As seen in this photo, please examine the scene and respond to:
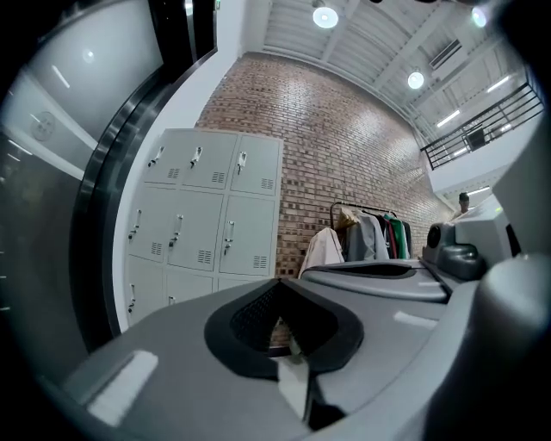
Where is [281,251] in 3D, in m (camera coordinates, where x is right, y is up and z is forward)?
(0.044, -0.289, 1.116)

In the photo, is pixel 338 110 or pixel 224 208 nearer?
pixel 224 208

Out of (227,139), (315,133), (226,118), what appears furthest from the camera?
(315,133)

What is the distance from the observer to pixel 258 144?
0.797m

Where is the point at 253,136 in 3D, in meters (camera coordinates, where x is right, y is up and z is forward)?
(-0.155, 0.569, 0.800)

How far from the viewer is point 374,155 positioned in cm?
168.7

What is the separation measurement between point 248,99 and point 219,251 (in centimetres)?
193.9

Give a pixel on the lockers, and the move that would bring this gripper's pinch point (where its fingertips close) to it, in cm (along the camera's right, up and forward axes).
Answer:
(203,214), offset (-39.8, 7.6, 53.6)

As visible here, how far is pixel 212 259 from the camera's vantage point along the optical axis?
2.015 feet

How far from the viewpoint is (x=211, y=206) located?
2.177ft

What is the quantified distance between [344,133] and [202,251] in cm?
227.9

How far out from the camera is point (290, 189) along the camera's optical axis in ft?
4.079

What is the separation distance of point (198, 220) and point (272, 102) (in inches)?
73.28

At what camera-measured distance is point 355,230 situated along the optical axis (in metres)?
1.047

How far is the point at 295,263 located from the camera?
1.124 metres

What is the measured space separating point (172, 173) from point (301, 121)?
1623 mm

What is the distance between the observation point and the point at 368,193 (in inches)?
58.32

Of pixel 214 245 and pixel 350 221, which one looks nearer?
pixel 214 245
